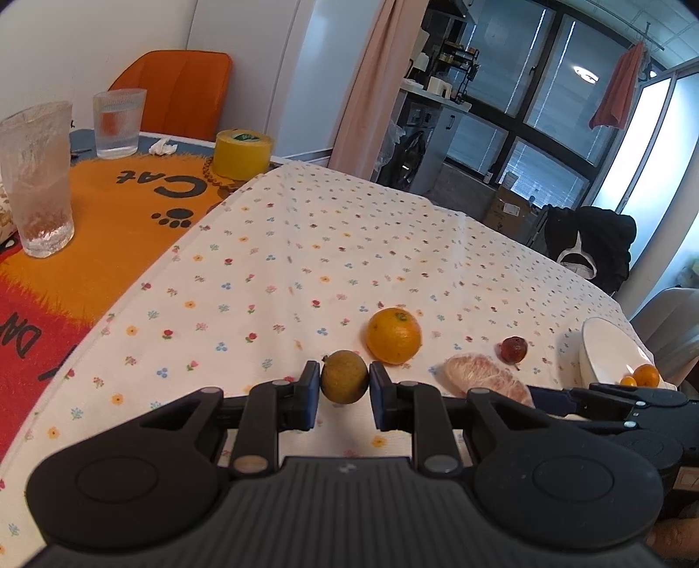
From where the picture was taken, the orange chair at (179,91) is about 29.8 in away.
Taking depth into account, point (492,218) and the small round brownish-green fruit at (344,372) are 100.4 in apart.
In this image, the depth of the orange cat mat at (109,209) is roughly 10.6 in.
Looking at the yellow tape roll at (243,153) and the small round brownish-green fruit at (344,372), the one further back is the yellow tape roll.
